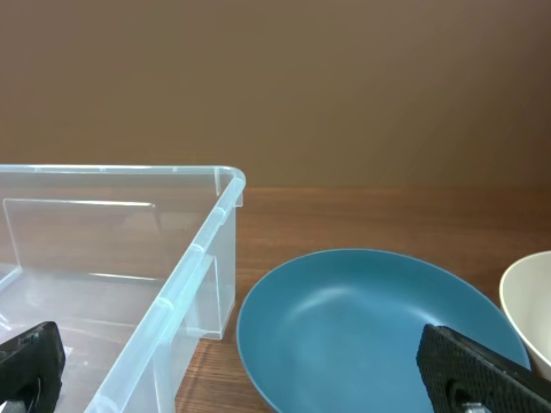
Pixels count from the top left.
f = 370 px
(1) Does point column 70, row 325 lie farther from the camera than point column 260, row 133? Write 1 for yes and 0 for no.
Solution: 0
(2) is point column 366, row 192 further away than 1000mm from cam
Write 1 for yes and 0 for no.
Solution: 0
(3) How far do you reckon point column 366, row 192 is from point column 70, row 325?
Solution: 452mm
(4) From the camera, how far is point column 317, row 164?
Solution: 617mm
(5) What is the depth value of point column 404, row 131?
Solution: 582mm
